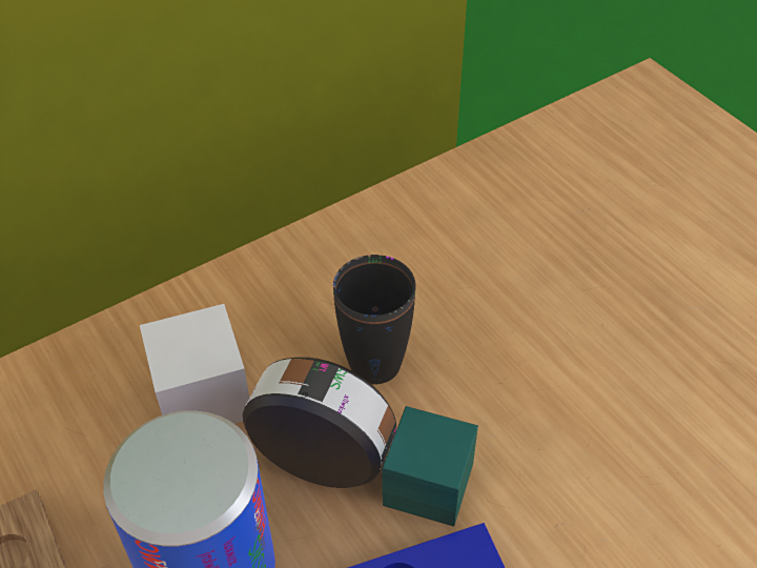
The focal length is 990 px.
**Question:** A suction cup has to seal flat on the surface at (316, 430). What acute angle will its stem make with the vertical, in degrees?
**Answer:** 90°.

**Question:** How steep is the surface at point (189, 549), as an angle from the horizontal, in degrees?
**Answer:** 89°.

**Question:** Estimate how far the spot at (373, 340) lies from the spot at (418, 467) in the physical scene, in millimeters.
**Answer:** 85 millimetres.

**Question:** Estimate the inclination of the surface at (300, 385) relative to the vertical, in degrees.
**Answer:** 80°.

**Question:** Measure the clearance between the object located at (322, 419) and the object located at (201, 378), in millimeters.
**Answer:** 11 millimetres.

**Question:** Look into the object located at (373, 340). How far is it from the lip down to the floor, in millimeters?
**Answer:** 73 millimetres.

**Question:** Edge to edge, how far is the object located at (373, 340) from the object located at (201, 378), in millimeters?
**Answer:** 63 millimetres.

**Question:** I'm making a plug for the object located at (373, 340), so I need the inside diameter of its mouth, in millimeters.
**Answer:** 47 millimetres.

